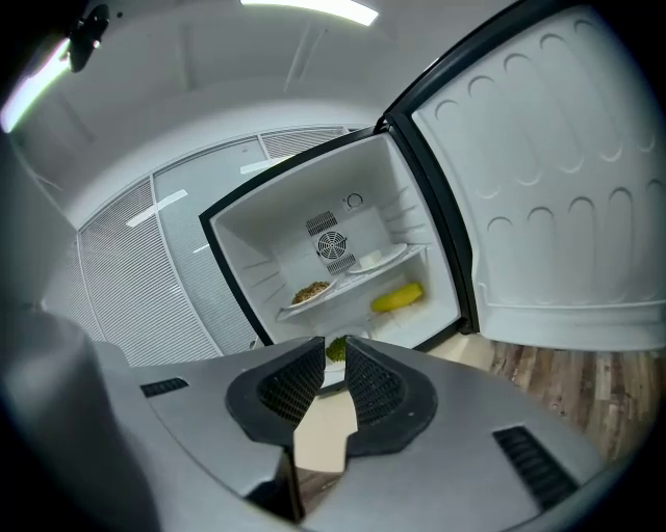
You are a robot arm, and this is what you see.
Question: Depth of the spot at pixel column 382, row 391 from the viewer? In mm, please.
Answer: 65 mm

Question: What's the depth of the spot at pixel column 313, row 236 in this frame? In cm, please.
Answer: 45.8 cm

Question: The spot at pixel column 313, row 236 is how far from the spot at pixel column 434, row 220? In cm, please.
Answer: 31.8 cm

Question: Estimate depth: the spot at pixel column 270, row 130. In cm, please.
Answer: 131.3 cm

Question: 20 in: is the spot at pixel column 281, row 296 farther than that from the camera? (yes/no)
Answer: no

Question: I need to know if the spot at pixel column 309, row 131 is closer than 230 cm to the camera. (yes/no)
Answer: yes

